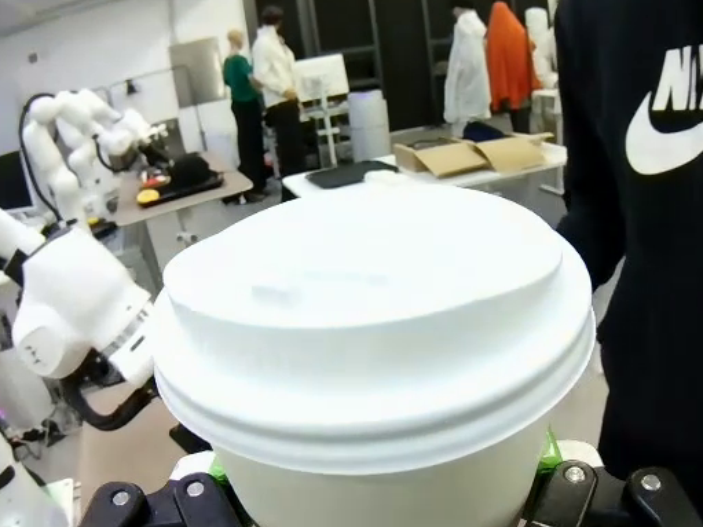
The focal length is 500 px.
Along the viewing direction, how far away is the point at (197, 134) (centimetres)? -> 593 cm
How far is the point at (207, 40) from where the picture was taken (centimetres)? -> 563 cm
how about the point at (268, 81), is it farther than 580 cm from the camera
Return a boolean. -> false
